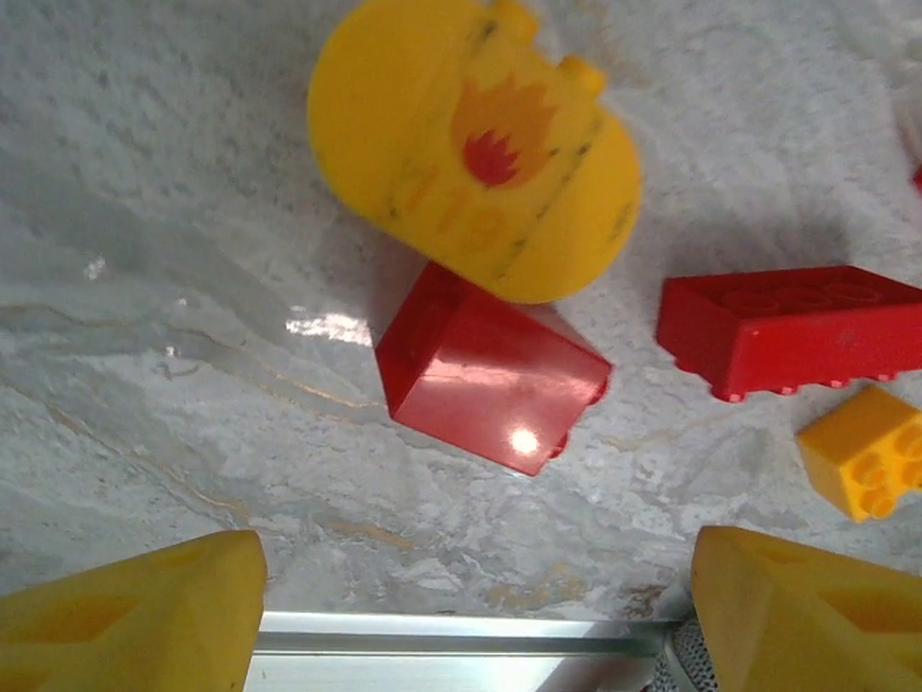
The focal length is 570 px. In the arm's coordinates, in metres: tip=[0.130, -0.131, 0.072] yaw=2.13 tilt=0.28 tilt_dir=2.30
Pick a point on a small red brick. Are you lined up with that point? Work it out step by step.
Small red brick: pixel (490, 368)
Going straight down, the gripper lands at: (436, 460)
Offset right in the picture ≈ 0.012 m
Offset up in the picture ≈ 0.021 m
Picture right, in the arm's axes = (cos(yaw), sin(yaw)) = (cos(2.13), sin(2.13)) = (-0.531, 0.848)
Picture up, in the arm's axes = (-sin(yaw), cos(yaw)) = (-0.848, -0.531)
Move = offset right · picture right + offset up · picture up = 0.012 · (-0.531, 0.848) + 0.021 · (-0.848, -0.531) = (-0.024, -0.001) m
Goal = tip + move = (0.130, -0.131) + (-0.024, -0.001) = (0.106, -0.132) m
Distance to move = √((-0.024)² + (-0.001)²) = 0.024 m
Lined up (within 0.02 m)? 0.024 ≥ 0.02, so no
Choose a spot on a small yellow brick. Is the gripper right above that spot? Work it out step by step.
Small yellow brick: pixel (865, 447)
Going straight down, the gripper lands at: (436, 460)
Offset right in the picture ≈ 0.140 m
Offset up in the picture ≈ -0.031 m, ignoring height (the point only appears above the landing spot because of the viewpoint)
Picture right, in the arm's axes = (cos(yaw), sin(yaw)) = (cos(2.13), sin(2.13)) = (-0.531, 0.848)
Picture up, in the arm's axes = (-sin(yaw), cos(yaw)) = (-0.848, -0.531)
Move = offset right · picture right + offset up · picture up = 0.140 · (-0.531, 0.848) + (-0.031) · (-0.848, -0.531) = (-0.048, 0.135) m
Goal = tip + move = (0.130, -0.131) + (-0.048, 0.135) = (0.082, 0.004) m
Distance to move = √((-0.048)² + 0.135²) = 0.143 m
Lined up (within 0.02 m)? 0.143 ≥ 0.02, so no
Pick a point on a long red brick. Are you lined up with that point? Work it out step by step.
Long red brick: pixel (800, 332)
Going straight down, the gripper lands at: (436, 460)
Offset right in the picture ≈ 0.087 m
Offset up in the picture ≈ 0.020 m
Picture right, in the arm's axes = (cos(yaw), sin(yaw)) = (cos(2.13), sin(2.13)) = (-0.531, 0.848)
Picture up, in the arm's axes = (-sin(yaw), cos(yaw)) = (-0.848, -0.531)
Move = offset right · picture right + offset up · picture up = 0.087 · (-0.531, 0.848) + 0.020 · (-0.848, -0.531) = (-0.063, 0.063) m
Goal = tip + move = (0.130, -0.131) + (-0.063, 0.063) = (0.067, -0.068) m
Distance to move = √((-0.063)² + 0.063²) = 0.089 m
Lined up (within 0.02 m)? 0.089 ≥ 0.02, so no
